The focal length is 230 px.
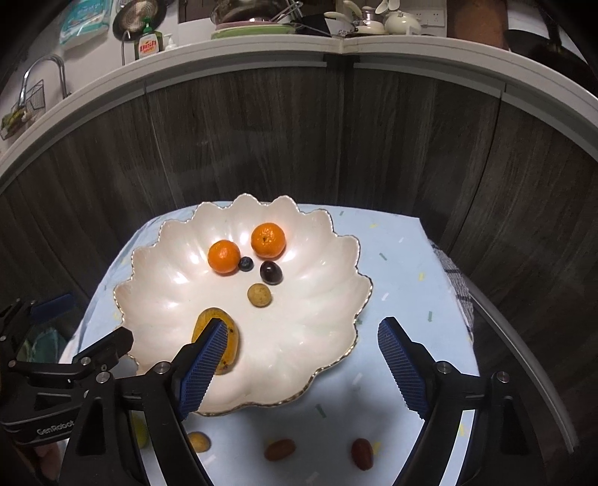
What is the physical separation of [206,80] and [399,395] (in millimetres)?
578

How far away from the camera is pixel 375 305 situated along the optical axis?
0.268 m

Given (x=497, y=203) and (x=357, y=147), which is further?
(x=357, y=147)

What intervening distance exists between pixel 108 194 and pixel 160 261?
11.35 inches

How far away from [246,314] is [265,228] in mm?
113

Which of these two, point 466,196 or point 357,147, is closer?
point 466,196

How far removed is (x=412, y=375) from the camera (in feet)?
0.238

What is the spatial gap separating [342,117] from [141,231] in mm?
538

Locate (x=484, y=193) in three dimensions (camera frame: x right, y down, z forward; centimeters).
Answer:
(27.9, -9.9, 26.1)

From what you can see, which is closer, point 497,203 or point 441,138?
point 497,203

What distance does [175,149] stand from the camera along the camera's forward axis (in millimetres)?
388

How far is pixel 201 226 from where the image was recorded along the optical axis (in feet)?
1.020

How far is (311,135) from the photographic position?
514mm

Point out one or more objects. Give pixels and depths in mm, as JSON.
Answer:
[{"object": "checked towel", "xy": [462, 295], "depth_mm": 269}, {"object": "small tan fruit", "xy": [259, 295], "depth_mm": 254}, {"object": "dark grape", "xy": [271, 272], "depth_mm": 275}, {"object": "white scalloped bowl", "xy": [318, 329], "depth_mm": 233}, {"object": "blueberry", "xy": [246, 264], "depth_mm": 298}, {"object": "yellow mango", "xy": [234, 338], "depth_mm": 209}]

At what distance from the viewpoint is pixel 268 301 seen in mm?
260

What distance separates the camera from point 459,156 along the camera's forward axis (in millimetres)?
279

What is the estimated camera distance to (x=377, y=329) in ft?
0.803

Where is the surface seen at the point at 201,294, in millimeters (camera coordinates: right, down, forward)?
(-132, 48, 278)
